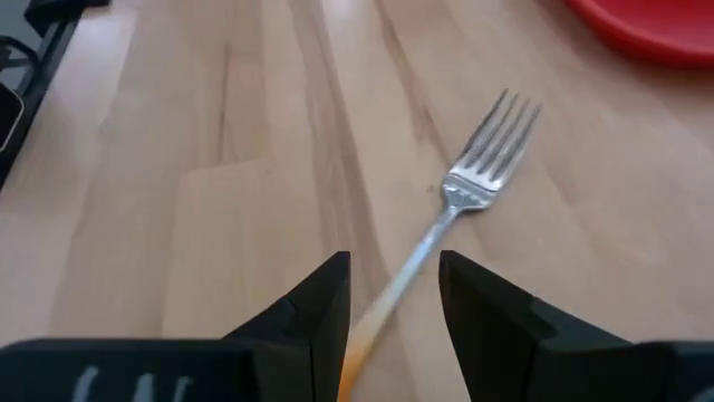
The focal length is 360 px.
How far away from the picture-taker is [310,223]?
6.55 inches

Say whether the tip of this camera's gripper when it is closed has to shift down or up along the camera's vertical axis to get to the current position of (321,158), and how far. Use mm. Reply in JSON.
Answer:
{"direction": "up", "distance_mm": 42}

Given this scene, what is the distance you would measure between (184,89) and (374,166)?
5.24 inches

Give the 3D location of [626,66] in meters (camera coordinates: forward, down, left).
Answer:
(0.232, -0.089, -0.174)

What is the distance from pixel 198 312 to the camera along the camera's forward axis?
0.143 m

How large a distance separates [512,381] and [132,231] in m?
0.167

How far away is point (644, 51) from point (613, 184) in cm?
9.8

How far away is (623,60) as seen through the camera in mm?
236

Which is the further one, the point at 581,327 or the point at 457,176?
the point at 457,176

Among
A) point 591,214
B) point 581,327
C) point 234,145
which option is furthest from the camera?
point 234,145

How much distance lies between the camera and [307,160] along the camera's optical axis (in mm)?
189

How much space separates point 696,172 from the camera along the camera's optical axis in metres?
0.181

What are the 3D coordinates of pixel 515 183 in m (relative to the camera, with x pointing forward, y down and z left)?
(0.178, -0.010, -0.078)

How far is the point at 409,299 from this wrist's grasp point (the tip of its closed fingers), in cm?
4.2

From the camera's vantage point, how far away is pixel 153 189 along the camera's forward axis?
0.179 m

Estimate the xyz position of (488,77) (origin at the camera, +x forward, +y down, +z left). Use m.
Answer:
(0.227, -0.079, -0.082)

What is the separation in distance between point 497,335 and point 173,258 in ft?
0.454

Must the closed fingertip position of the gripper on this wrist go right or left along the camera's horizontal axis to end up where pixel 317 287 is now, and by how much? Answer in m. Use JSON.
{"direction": "left", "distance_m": 0.020}

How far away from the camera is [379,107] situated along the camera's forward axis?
0.694ft

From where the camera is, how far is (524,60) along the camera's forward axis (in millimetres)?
237

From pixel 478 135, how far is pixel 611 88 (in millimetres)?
99

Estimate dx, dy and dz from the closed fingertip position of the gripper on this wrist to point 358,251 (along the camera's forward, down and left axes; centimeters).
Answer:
(4.9, 0.3, 1.1)

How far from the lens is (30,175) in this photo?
0.606ft

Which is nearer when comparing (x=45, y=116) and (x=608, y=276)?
(x=608, y=276)

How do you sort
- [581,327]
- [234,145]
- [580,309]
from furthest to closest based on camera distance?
[234,145] > [580,309] > [581,327]

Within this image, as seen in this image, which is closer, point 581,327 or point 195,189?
point 581,327

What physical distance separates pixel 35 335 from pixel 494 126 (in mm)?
231
